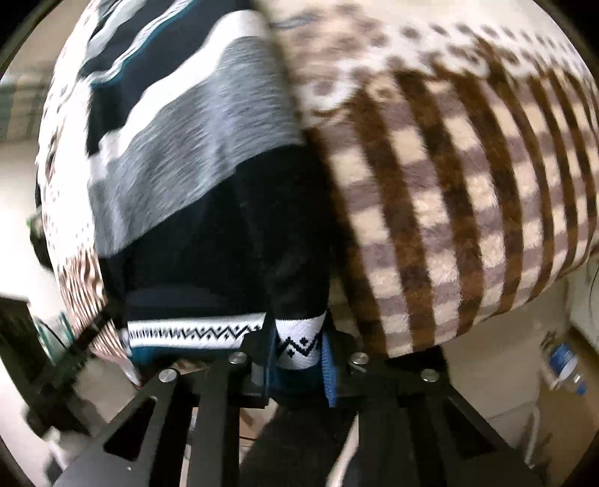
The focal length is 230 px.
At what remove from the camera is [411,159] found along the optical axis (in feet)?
0.32

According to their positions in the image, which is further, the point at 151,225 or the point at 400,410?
the point at 151,225

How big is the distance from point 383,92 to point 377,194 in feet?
0.18

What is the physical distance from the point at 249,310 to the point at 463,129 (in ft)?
0.50

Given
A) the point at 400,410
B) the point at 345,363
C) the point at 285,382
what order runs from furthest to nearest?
the point at 285,382 → the point at 345,363 → the point at 400,410

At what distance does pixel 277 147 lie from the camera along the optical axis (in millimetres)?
95

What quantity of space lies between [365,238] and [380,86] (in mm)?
82

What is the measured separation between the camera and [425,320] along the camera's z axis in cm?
12.0

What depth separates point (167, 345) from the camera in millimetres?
144

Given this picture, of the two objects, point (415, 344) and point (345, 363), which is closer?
point (345, 363)

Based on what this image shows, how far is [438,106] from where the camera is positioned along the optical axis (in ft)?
0.28

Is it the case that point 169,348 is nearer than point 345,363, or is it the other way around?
point 345,363

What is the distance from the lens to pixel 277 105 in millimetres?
93

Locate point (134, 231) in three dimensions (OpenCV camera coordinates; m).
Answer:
(-0.123, -0.016, 0.146)

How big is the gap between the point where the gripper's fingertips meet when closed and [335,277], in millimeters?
31

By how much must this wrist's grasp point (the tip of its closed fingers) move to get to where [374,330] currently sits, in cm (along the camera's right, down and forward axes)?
(4.6, 1.1, 0.3)

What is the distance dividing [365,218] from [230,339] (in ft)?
0.34

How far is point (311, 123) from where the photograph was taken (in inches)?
4.23

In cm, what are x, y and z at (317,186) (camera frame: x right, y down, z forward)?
(1.0, -3.0, 10.4)

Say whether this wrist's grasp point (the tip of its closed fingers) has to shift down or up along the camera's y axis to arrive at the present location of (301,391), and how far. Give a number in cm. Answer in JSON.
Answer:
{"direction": "down", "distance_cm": 4.1}

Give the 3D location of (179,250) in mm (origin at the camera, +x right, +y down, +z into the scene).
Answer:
(-74, -1, 135)

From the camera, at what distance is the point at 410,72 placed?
8.3cm

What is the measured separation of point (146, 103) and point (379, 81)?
0.16 m

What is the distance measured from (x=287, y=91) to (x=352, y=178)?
0.06 metres

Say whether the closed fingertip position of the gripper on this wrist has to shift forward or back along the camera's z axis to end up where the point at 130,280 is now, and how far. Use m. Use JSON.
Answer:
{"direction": "forward", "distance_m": 0.033}

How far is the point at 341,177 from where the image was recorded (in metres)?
0.11

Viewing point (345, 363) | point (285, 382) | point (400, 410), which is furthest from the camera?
point (285, 382)
